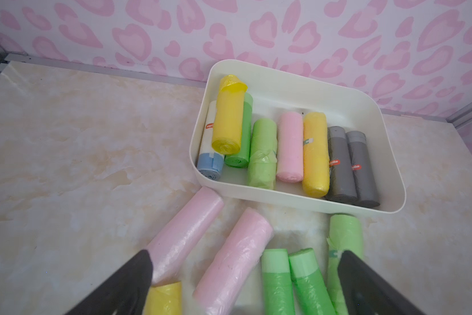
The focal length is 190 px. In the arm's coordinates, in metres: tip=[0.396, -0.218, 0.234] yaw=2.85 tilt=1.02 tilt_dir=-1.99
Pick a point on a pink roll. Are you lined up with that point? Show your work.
Pink roll: at (219, 287)
Going straight down, the gripper lands at: (215, 269)
Gap right in the picture ~ 0.006 m
Gap up in the picture ~ -0.017 m
Picture right, in the arm's axes = (cos(yaw), sin(yaw)) = (cos(2.85), sin(2.85)) = (-0.958, 0.287)
Picture up, in the arm's axes = (-sin(yaw), cos(yaw)) = (-0.287, -0.958)
Move = gap right * picture right + gap up * picture up = 0.006 * (-0.958, 0.287) + (-0.017) * (-0.287, -0.958) = (-0.001, 0.018) m
Goal = tip + move = (0.396, -0.218) + (-0.001, 0.018) = (0.395, -0.200) m
Distance to move = sqrt((-0.001)**2 + 0.018**2) = 0.018 m
Lined up (within 0.02 m)? 0.018 < 0.02, so yes
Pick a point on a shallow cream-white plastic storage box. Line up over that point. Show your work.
Shallow cream-white plastic storage box: at (282, 91)
Going straight down, the gripper lands at: (215, 269)
Gap right in the picture ~ 0.125 m
Gap up in the picture ~ 0.329 m
Picture right, in the arm's axes = (cos(yaw), sin(yaw)) = (cos(2.85), sin(2.85)) = (-0.958, 0.287)
Picture up, in the arm's axes = (-sin(yaw), cos(yaw)) = (-0.287, -0.958)
Move = gap right * picture right + gap up * picture up = 0.125 * (-0.958, 0.287) + 0.329 * (-0.287, -0.958) = (-0.214, -0.279) m
Goal = tip + move = (0.396, -0.218) + (-0.214, -0.279) = (0.182, -0.497) m
Distance to move = sqrt((-0.214)**2 + (-0.279)**2) = 0.352 m
Lined up to begin with (within 0.02 m)? 0.352 >= 0.02, so no
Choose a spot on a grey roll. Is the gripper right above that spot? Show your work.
Grey roll: at (365, 184)
Going straight down, the gripper lands at: (215, 269)
Gap right in the picture ~ 0.264 m
Gap up in the picture ~ 0.128 m
Picture right, in the arm's axes = (cos(yaw), sin(yaw)) = (cos(2.85), sin(2.85)) = (-0.958, 0.287)
Picture up, in the arm's axes = (-sin(yaw), cos(yaw)) = (-0.287, -0.958)
Move = gap right * picture right + gap up * picture up = 0.264 * (-0.958, 0.287) + 0.128 * (-0.287, -0.958) = (-0.290, -0.047) m
Goal = tip + move = (0.396, -0.218) + (-0.290, -0.047) = (0.106, -0.265) m
Distance to move = sqrt((-0.290)**2 + (-0.047)**2) = 0.294 m
Lined up (within 0.02 m)? 0.294 >= 0.02, so no
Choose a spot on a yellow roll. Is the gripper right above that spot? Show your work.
Yellow roll: at (229, 118)
Going straight down, the gripper lands at: (215, 269)
Gap right in the picture ~ 0.003 m
Gap up in the picture ~ 0.199 m
Picture right, in the arm's axes = (cos(yaw), sin(yaw)) = (cos(2.85), sin(2.85)) = (-0.958, 0.287)
Picture up, in the arm's axes = (-sin(yaw), cos(yaw)) = (-0.287, -0.958)
Move = gap right * picture right + gap up * picture up = 0.003 * (-0.958, 0.287) + 0.199 * (-0.287, -0.958) = (-0.060, -0.190) m
Goal = tip + move = (0.396, -0.218) + (-0.060, -0.190) = (0.336, -0.408) m
Distance to move = sqrt((-0.060)**2 + (-0.190)**2) = 0.199 m
Lined up (within 0.02 m)? 0.199 >= 0.02, so no
